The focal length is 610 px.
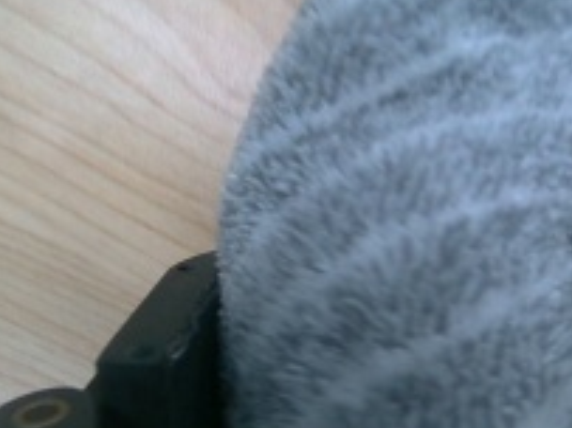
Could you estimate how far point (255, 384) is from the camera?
8.1cm

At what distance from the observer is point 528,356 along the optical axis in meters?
0.072

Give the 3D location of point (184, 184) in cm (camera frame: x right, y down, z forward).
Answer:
(-2.2, -0.6, 14.1)

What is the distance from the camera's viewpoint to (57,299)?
5.56 inches

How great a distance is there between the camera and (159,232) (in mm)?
140

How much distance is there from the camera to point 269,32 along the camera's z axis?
0.144 m

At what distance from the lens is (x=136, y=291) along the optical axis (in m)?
0.138

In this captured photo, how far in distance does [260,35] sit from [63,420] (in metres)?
0.101

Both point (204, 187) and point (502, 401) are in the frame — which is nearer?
point (502, 401)

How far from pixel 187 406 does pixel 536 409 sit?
0.043 metres

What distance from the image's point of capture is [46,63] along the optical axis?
0.499 feet

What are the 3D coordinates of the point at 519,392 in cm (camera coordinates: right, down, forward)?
(2.8, 2.2, 7.0)

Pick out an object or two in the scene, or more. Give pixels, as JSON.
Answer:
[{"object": "grey fluffy sock", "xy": [466, 201]}]

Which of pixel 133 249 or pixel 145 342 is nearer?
pixel 145 342

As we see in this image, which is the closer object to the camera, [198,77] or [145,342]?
[145,342]

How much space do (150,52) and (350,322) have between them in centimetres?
9.6

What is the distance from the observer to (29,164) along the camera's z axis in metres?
0.148

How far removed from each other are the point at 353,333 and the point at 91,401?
31 millimetres
